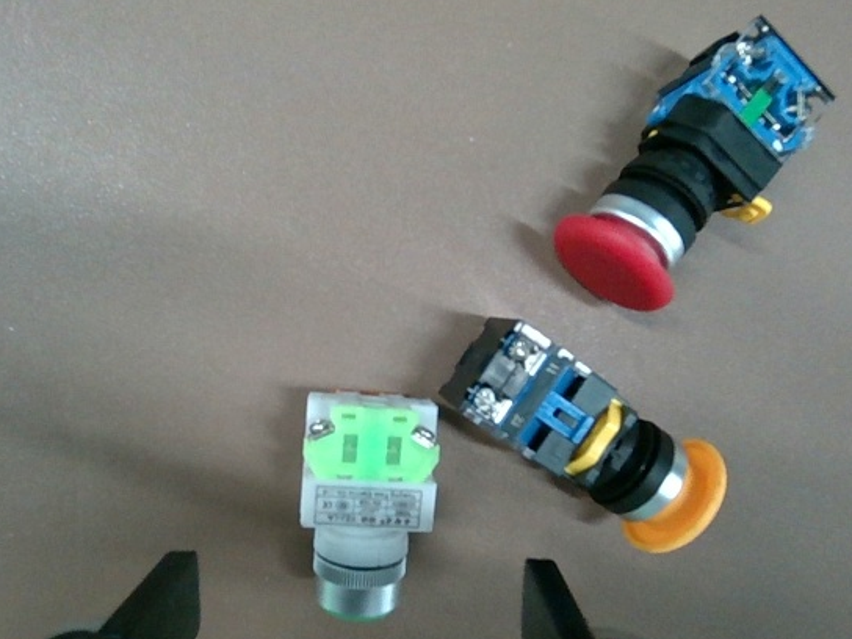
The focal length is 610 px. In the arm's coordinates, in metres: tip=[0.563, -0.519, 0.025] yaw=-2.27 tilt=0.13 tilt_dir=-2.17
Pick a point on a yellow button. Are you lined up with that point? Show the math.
Yellow button: pixel (594, 450)
Going straight down, the gripper lands at: (360, 592)
Error right in the picture: about 0.064 m
Error up in the picture: about 0.039 m
Picture right, in the arm's axes = (cos(yaw), sin(yaw)) = (cos(-2.27), sin(-2.27)) = (-0.644, -0.765)
Picture up, in the arm's axes = (-sin(yaw), cos(yaw)) = (0.765, -0.644)
Move = error right * picture right + error up * picture up = 0.064 * (-0.644, -0.765) + 0.039 * (0.765, -0.644) = (-0.011, -0.074) m
Target = tip + move = (0.563, -0.519) + (-0.011, -0.074) = (0.552, -0.593) m
Distance to move = sqrt((-0.011)^2 + (-0.074)^2) = 0.075 m
Lined up (within 0.02 m)? 0.075 >= 0.02, so no
